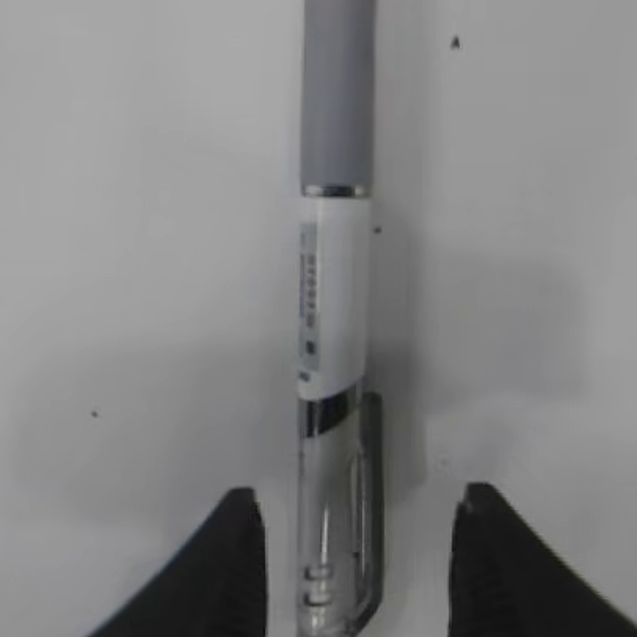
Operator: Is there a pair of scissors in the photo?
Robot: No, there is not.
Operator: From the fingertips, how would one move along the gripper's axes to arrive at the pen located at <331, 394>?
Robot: 0.3 cm left; 1.3 cm up; 1.4 cm forward.
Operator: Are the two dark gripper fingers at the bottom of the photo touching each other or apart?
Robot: They are apart.
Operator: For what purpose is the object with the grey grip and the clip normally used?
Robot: It is normally used for writing or drawing on paper.
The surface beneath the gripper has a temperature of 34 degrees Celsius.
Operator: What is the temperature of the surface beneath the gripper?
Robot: 34 degrees Celsius
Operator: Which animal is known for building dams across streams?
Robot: The beaver is known for building dams across streams.
